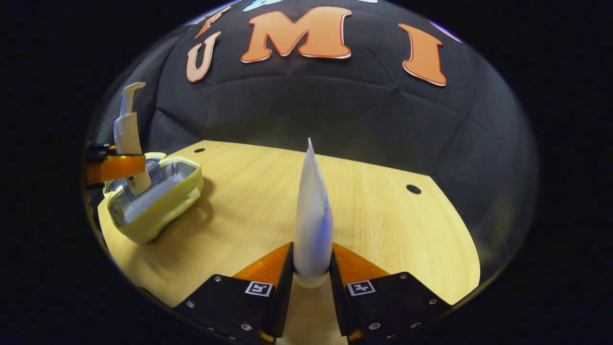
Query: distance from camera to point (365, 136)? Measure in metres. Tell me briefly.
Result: Maybe 0.459 m.
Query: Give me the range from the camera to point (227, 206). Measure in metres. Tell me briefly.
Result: Somewhere near 0.297 m.
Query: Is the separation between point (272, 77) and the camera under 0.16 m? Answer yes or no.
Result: no
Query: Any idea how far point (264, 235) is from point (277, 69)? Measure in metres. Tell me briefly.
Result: 0.506 m
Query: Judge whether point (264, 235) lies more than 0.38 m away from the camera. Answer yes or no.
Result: no
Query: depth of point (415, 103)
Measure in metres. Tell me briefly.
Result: It's roughly 0.325 m from the lens.
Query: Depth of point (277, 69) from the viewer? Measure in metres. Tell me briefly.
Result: Point (277, 69) sits about 0.359 m away.
